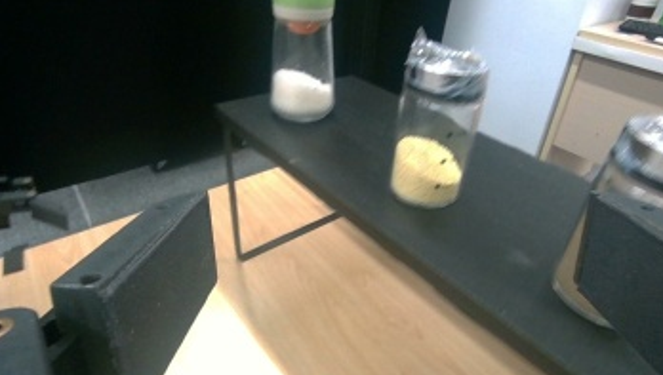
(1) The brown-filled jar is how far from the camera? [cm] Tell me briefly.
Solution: Looks like 18.5 centimeters.
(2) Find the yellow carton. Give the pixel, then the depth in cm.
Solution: I can't tell, because I don't see any yellow carton.
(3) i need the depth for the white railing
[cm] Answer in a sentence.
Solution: No white railing in view, so I can't say.
